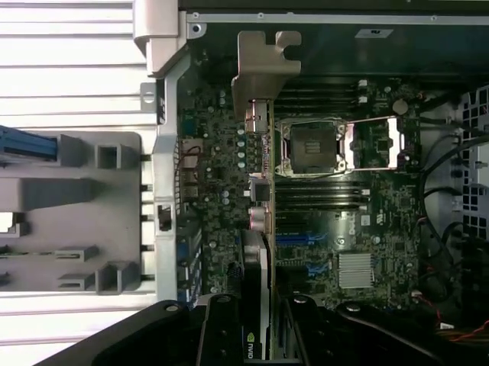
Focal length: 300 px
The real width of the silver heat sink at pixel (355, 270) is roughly 0.043 m.
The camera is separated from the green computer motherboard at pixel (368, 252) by 0.389 m.
